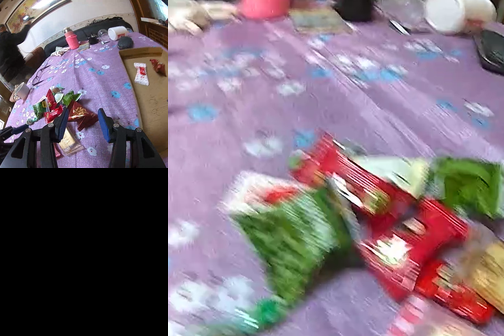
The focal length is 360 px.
From the viewpoint of this photo, the spot at (238, 268) is 177 millimetres away.
Of the spot at (461, 140) and the spot at (309, 281), nearest the camera position is the spot at (309, 281).
In terms of distance to the camera, between the spot at (281, 46) and the spot at (279, 104) the larger belongs to the spot at (281, 46).
